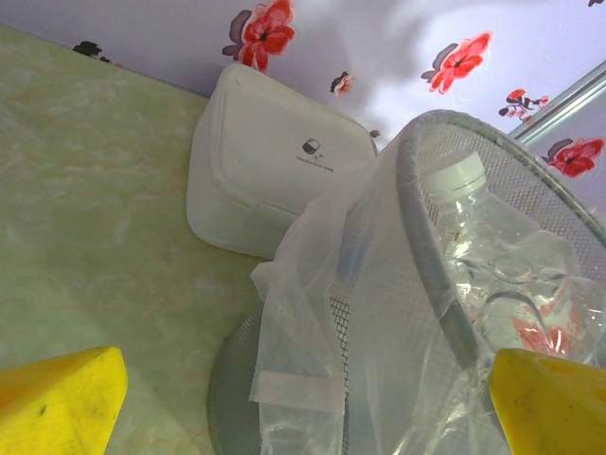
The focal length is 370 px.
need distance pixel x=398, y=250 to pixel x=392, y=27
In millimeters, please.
roughly 516 millimeters
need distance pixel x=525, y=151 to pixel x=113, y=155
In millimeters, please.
roughly 405 millimeters
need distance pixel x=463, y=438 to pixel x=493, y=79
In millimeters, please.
roughly 711 millimeters
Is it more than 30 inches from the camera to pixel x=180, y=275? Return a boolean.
false
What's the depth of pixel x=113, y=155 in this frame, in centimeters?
roughly 41.4 centimeters
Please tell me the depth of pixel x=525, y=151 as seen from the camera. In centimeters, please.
roughly 28.4 centimeters
